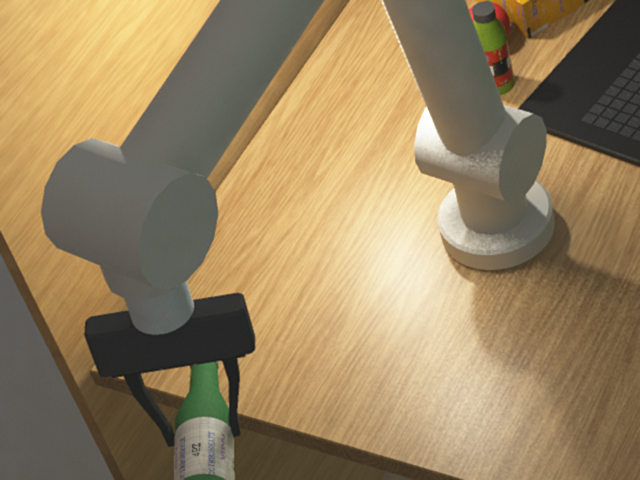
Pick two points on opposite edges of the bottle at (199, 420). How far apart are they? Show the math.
Actual size ≈ 5.4 cm
Edge pixels: (175, 420), (227, 420)
Size in the image = 227 − 175 = 52 px
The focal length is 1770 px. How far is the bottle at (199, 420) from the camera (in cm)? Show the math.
Distance = focal length × actual size / size in the image = 1770 × 5.4 / 52 = 183.8 cm
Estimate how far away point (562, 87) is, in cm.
234.5
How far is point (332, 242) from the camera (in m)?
2.257
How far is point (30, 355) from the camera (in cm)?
349.0
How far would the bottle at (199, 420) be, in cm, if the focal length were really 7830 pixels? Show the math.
Distance = focal length × actual size / size in the image = 7830 × 5.4 / 52 = 813.1 cm
